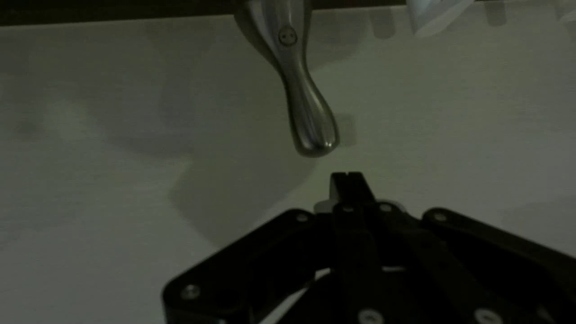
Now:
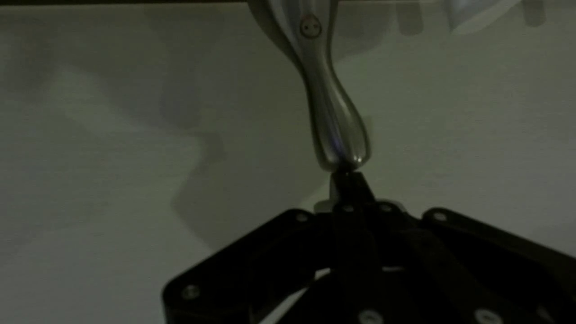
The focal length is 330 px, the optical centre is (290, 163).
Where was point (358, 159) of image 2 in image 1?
[329, 144]
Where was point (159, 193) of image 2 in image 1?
[159, 189]
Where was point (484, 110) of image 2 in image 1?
[454, 105]
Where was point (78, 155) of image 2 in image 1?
[82, 157]
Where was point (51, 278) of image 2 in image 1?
[62, 271]
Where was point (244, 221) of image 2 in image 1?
[237, 212]
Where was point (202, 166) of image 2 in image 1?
[197, 163]
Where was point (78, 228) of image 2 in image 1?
[85, 224]
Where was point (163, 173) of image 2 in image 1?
[161, 171]
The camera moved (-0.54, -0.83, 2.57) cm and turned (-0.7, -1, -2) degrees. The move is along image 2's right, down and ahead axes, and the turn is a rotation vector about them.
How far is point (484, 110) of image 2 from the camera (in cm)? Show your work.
Same point in image 1: (454, 105)
Lens distortion: small
With the camera's turn undone = (454, 105) rotated by (0.7, 1, 2) degrees = (464, 106)
Parallax in x = 464 - 484 = -20 px
Pixels from centre = 464 - 290 = 174 px
Depth = (focal length * move right - pixels from centre * move ahead) / parallax = (330 * (-0.54) - 174 * 2.57) / (-20) = (-178.2 - 447.18) / (-20) = -625.38 / (-20) = 31.3 cm
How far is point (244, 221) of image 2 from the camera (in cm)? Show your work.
Same point in image 1: (237, 212)
Lens distortion: small
With the camera's turn undone = (237, 212) rotated by (0.7, 1, 2) degrees = (241, 206)
Parallax in y = 206 - 221 = -15 px
Pixels from centre = 206 - 163 = 43 px
Depth = (focal length * move down - pixels from centre * move ahead) / parallax = (330 * (-0.83) - 43 * 2.57) / (-15) = (-273.9 - 110.51) / (-15) = -384.41 / (-15) = 25.6 cm
